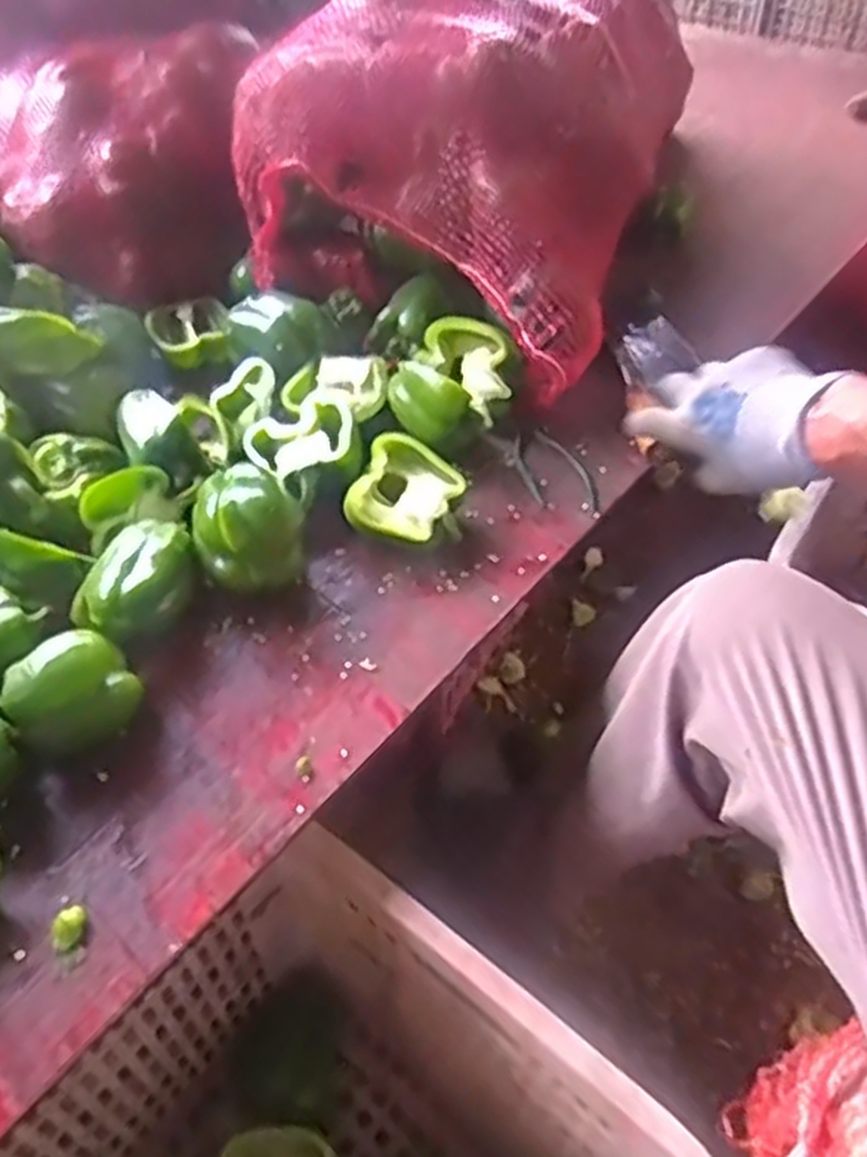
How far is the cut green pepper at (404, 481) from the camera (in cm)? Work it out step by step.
Endpoints: (357, 478), (456, 531)
True span ≈ 9.1 cm
Span in the image = √((456 - 357)² + (531 - 478)²) = 112 px
Focal length ≈ 900 px
Depth = focal length · true span / span in the image = 900 · 9.1 / 112 = 73.1 cm
